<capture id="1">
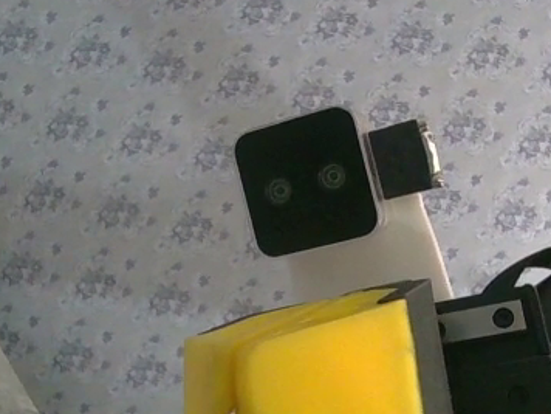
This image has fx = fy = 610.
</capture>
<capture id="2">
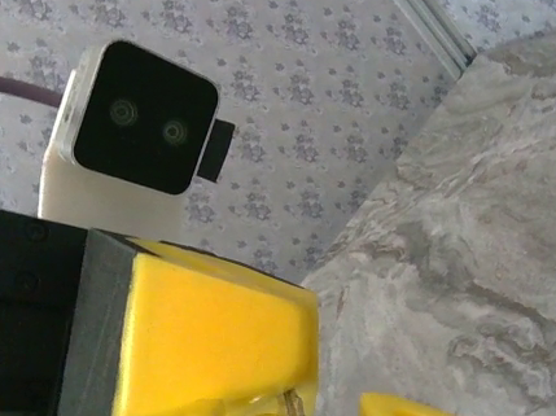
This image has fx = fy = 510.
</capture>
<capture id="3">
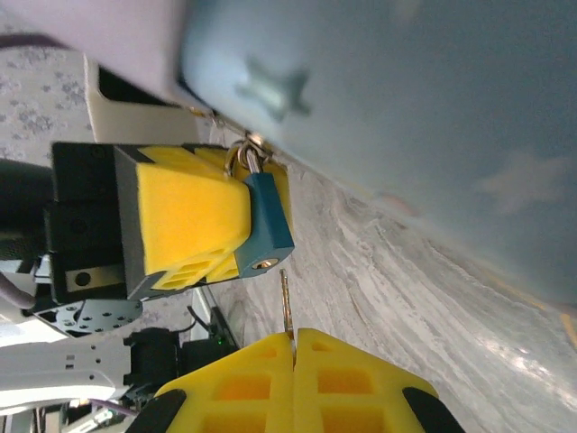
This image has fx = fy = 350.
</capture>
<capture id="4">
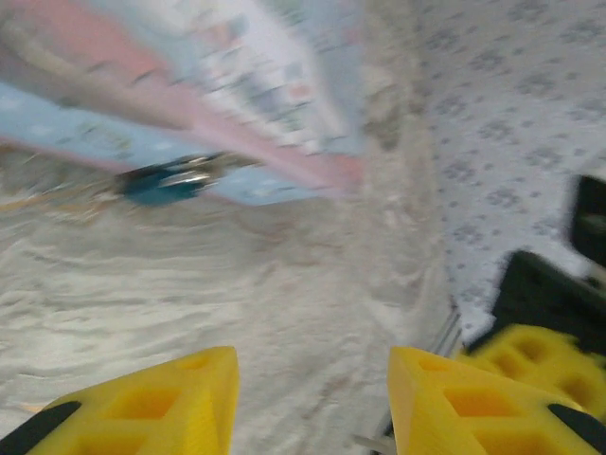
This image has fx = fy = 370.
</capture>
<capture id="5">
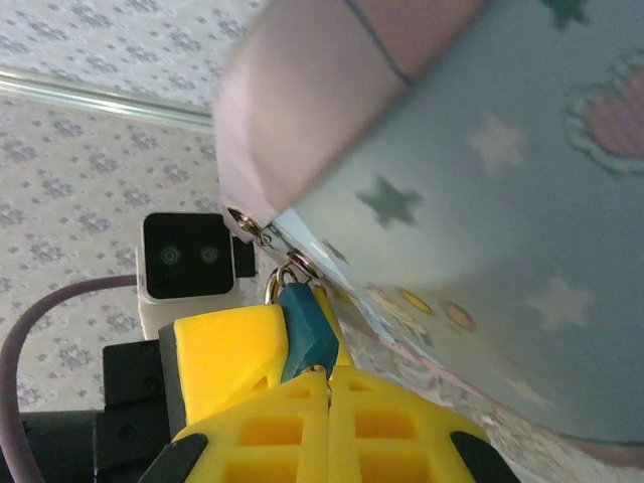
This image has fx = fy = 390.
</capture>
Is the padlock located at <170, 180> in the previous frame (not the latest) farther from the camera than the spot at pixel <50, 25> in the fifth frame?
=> No.
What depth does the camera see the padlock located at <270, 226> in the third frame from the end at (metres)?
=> ~0.103 m.
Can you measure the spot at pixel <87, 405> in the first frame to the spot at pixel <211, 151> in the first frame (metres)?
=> ~0.326 m.
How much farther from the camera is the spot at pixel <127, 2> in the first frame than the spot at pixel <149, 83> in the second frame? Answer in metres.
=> 0.560 m.
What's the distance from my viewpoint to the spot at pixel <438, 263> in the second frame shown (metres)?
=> ~0.514 m.
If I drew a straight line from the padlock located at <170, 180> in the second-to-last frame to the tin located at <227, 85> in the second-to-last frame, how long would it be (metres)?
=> ~0.051 m.
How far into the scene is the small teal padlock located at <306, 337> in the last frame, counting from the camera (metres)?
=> ~0.099 m.
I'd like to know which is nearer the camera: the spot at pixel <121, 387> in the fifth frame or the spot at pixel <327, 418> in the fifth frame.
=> The spot at pixel <327, 418> in the fifth frame.
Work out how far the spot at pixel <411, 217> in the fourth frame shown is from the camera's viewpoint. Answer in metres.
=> ~0.513 m.
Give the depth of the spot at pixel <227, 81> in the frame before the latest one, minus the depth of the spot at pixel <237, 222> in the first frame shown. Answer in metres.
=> -0.574 m.
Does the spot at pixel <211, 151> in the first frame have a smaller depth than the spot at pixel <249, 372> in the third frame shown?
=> No.
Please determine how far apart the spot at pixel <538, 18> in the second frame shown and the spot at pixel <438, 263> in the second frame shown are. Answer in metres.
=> ~0.412 m.
